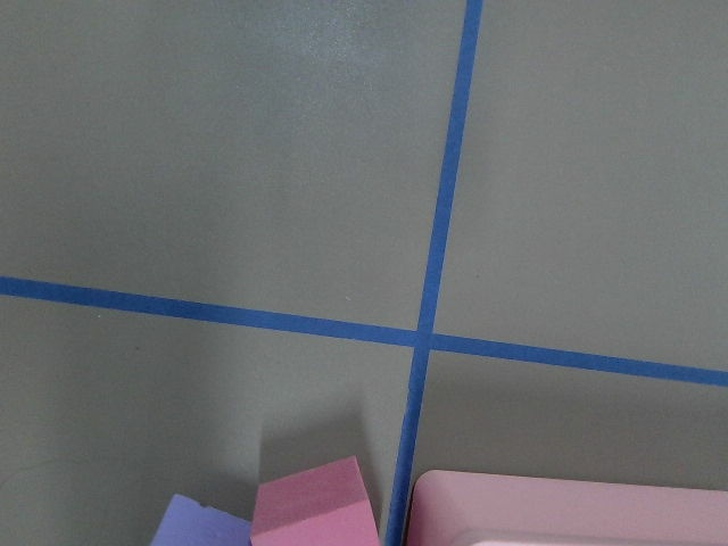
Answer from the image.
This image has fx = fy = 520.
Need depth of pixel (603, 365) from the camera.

33.4 cm

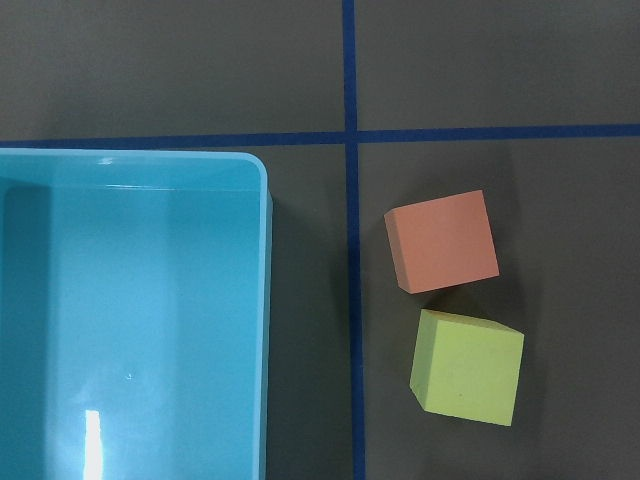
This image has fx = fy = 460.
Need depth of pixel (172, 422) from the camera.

38.1 cm

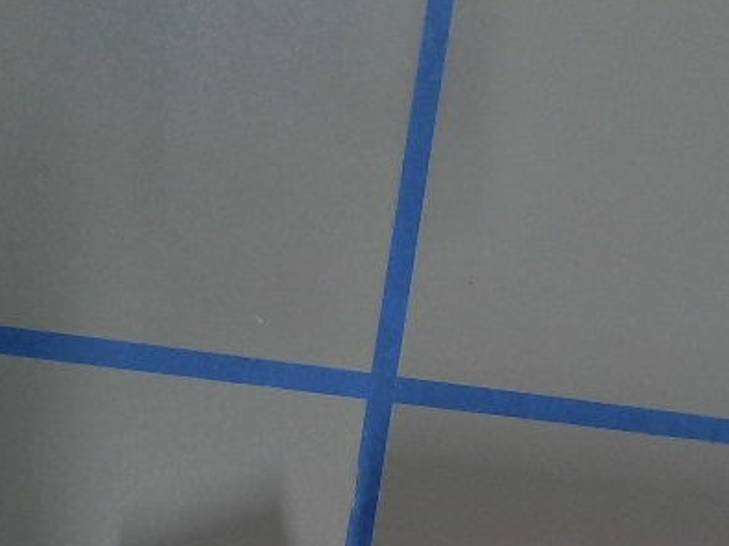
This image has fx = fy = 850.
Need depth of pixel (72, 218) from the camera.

29.1 cm

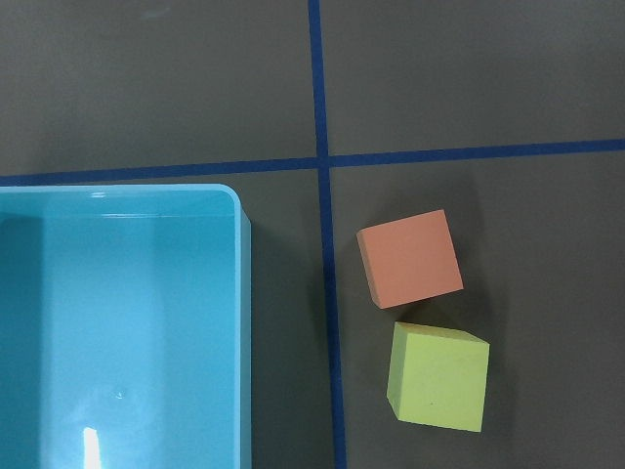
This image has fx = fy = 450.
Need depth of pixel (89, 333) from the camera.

39.4 cm

